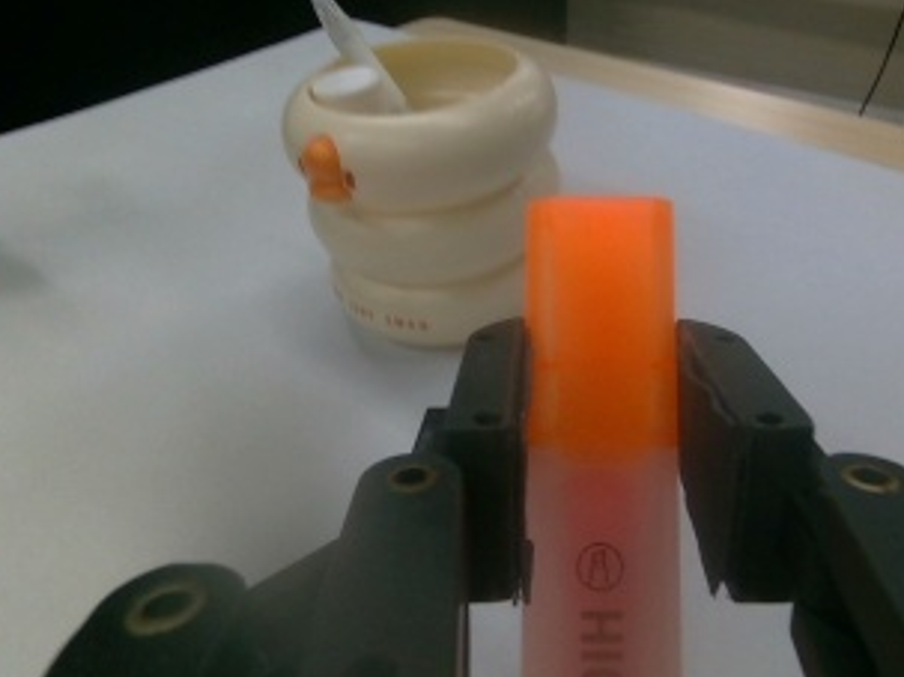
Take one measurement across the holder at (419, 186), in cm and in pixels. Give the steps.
Real size ≈ 12.4 cm
Edges: (362, 325), (448, 37)
Apparent size = √((448 − 362)² + (325 − 37)²) = 301 px
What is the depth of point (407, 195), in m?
0.22
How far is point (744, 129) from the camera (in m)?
0.40
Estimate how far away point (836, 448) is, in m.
0.22
